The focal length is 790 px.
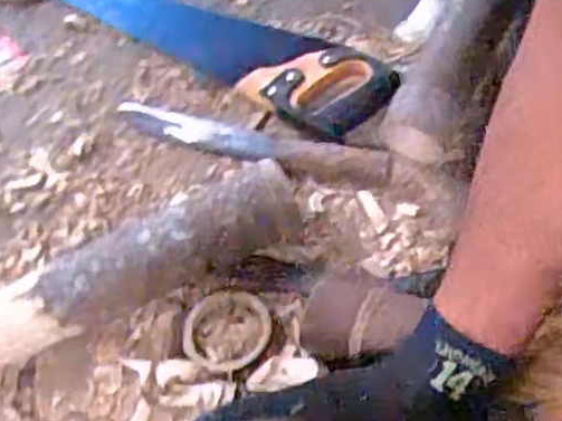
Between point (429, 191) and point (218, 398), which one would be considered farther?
point (429, 191)

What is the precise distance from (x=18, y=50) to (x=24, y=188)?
0.631 feet

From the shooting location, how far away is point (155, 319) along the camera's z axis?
0.721 meters

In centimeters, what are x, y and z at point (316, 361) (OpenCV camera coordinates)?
(3.0, 12.8, 65.9)

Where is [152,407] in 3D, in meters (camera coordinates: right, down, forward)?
(-0.110, 0.170, 0.683)

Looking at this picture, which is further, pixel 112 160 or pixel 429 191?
pixel 112 160

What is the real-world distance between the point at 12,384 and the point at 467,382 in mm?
408

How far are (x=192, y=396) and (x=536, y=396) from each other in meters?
0.294

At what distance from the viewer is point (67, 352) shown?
723 millimetres

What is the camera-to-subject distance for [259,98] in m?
0.844

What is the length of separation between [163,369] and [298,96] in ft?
1.030

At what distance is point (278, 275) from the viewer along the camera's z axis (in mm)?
719

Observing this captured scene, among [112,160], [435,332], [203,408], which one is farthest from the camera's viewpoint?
[112,160]

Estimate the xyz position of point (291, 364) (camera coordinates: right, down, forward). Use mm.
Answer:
(8, 131, 665)

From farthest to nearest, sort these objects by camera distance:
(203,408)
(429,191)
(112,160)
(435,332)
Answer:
(112,160)
(429,191)
(203,408)
(435,332)

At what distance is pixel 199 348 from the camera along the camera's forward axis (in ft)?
2.315

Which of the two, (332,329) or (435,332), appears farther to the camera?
(332,329)

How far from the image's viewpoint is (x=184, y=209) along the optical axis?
0.731 metres

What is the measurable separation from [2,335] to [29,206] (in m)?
0.161

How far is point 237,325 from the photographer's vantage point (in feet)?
2.329

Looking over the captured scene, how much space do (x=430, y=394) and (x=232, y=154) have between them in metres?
0.380

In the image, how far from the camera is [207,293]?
2.343ft

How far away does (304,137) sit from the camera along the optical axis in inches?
32.23
